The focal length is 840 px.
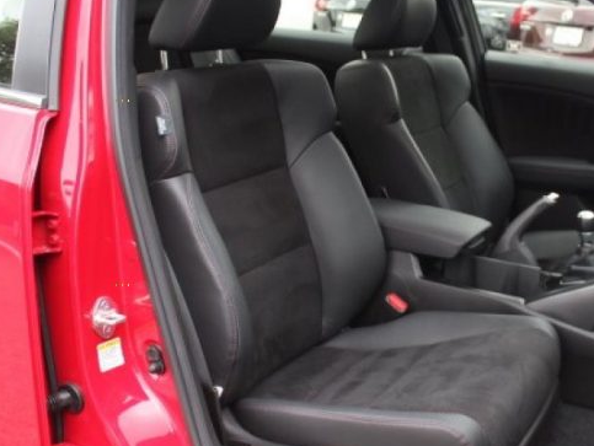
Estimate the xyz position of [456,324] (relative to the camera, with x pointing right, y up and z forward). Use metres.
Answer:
(0.46, -0.29, 2.36)

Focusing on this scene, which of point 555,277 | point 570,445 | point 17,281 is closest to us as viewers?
point 17,281

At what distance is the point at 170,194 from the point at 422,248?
98cm

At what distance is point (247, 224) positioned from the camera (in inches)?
83.7

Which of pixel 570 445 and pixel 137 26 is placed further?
pixel 137 26

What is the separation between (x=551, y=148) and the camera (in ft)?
12.5

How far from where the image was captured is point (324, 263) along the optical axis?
91.2 inches

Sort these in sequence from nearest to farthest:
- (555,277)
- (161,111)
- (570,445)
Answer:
(161,111) → (570,445) → (555,277)

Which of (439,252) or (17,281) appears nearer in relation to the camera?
(17,281)

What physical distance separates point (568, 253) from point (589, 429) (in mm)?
1046

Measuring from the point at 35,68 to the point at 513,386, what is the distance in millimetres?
1228

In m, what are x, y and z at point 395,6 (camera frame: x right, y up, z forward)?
(0.36, 0.80, 3.09)

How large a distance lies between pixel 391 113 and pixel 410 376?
1312 mm

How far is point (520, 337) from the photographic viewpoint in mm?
2191

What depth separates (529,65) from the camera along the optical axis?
3851 millimetres

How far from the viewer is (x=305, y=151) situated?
237 cm

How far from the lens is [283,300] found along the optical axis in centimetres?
216

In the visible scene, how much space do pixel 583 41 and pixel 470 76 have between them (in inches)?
21.3

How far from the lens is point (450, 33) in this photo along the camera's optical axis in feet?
12.7

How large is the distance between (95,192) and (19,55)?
12.0 inches

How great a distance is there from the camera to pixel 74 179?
1.56m

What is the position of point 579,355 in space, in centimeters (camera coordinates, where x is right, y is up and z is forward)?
(82, -39, 238)
